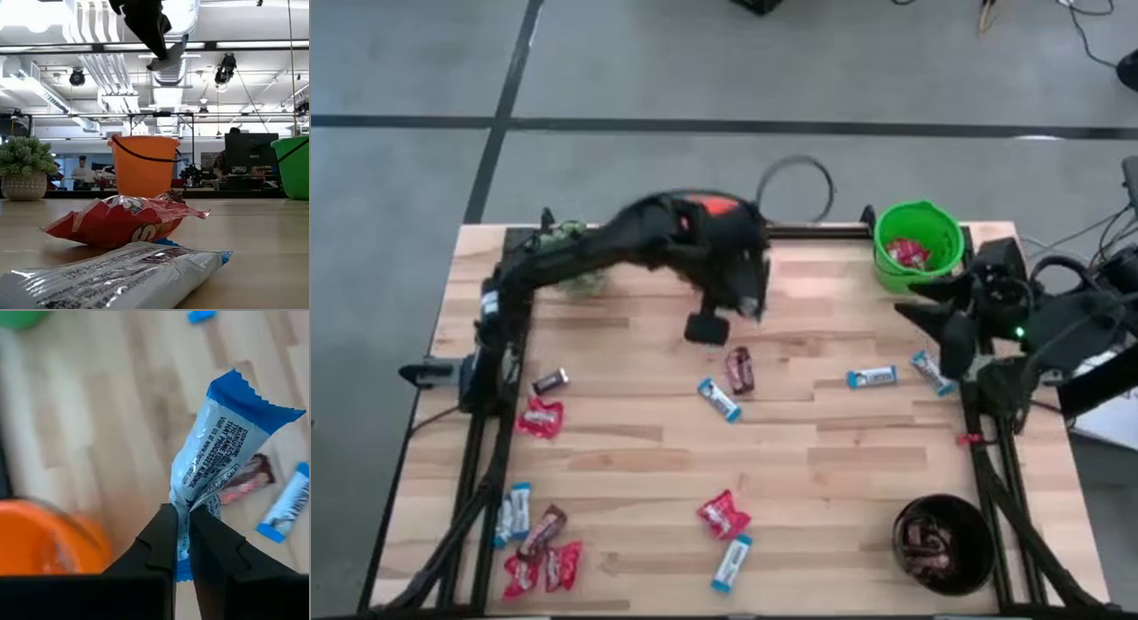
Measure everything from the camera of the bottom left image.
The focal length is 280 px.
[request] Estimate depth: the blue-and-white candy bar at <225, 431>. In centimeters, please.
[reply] 8.7 centimeters
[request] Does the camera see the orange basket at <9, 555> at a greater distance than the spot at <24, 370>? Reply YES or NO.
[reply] NO
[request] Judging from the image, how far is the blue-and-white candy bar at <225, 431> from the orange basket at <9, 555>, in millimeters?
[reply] 343 millimeters
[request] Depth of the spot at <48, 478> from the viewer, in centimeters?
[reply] 39.4 centimeters
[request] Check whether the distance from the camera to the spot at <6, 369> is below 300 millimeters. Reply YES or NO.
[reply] NO
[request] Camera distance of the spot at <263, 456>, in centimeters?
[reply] 31.6 centimeters
